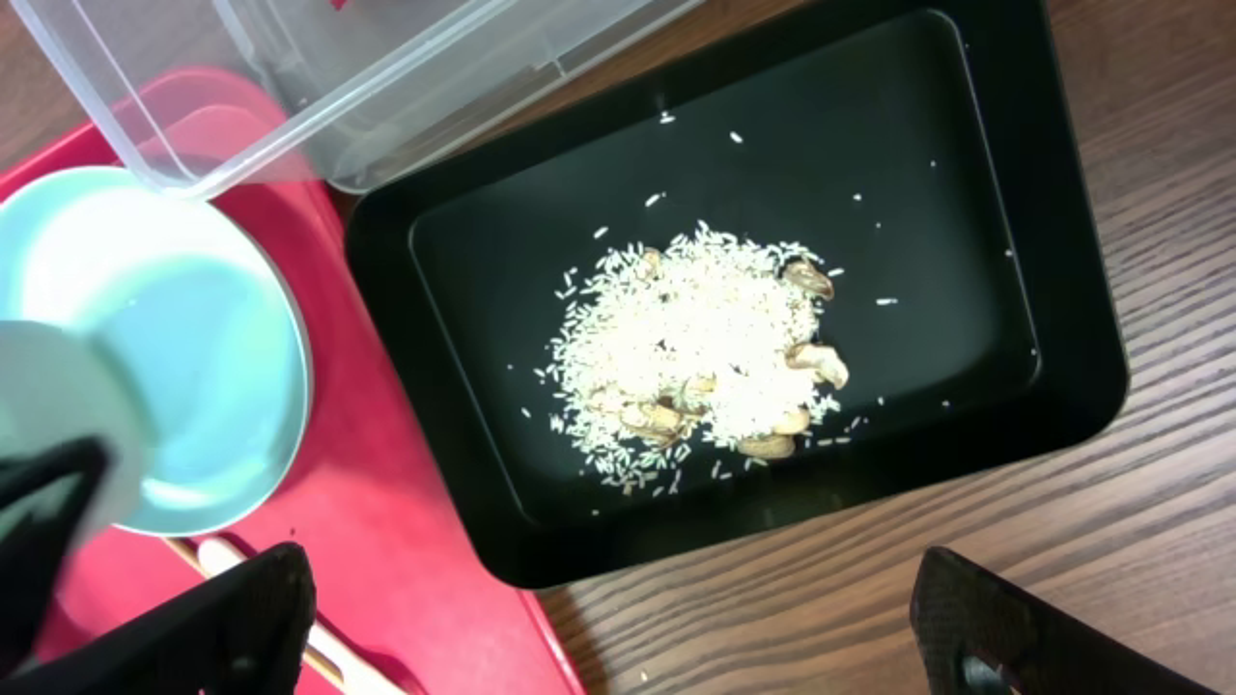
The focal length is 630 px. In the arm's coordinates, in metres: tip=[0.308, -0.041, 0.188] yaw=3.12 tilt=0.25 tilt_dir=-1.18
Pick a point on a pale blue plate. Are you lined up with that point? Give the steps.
Pale blue plate: pixel (136, 269)
Going straight down, the gripper lands at: (659, 339)
Error right in the image ≈ -0.259 m
Error up in the image ≈ 0.029 m
Image right, in the arm's axes = (cos(yaw), sin(yaw)) = (cos(3.12), sin(3.12)) = (-1.000, 0.022)
Image up, in the arm's axes = (-sin(yaw), cos(yaw)) = (-0.022, -1.000)
Move = error right × image right + error up × image up = -0.259 × (-1.000, 0.022) + 0.029 × (-0.022, -1.000) = (0.258, -0.035) m
Goal = tip + move = (0.308, -0.041) + (0.258, -0.035) = (0.566, -0.076) m
Length of the move = √(0.258² + (-0.035)²) = 0.260 m
Lined up (within 0.02 m)? 0.260 ≥ 0.02, so no
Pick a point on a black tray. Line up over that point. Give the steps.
Black tray: pixel (891, 99)
Going straight down, the gripper lands at: (659, 339)
Error right in the image ≈ 0.093 m
Error up in the image ≈ 0.102 m
Image right, in the arm's axes = (cos(yaw), sin(yaw)) = (cos(3.12), sin(3.12)) = (-1.000, 0.022)
Image up, in the arm's axes = (-sin(yaw), cos(yaw)) = (-0.022, -1.000)
Move = error right × image right + error up × image up = 0.093 × (-1.000, 0.022) + 0.102 × (-0.022, -1.000) = (-0.095, -0.100) m
Goal = tip + move = (0.308, -0.041) + (-0.095, -0.100) = (0.213, -0.141) m
Length of the move = √((-0.095)² + (-0.100)²) = 0.138 m
Lined up already (within 0.02 m)? 0.138 ≥ 0.02, so no
